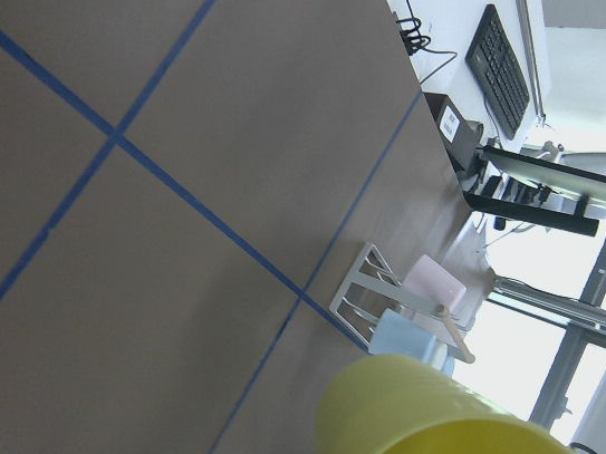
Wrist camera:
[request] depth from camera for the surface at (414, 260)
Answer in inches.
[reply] About 40.8 inches from the camera.
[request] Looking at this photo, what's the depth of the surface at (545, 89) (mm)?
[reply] Around 1672 millimeters.
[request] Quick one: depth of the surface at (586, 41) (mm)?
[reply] The depth is 2184 millimeters.
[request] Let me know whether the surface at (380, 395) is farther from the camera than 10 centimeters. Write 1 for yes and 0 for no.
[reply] 1
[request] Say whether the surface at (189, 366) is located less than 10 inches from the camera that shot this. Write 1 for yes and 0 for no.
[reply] 0
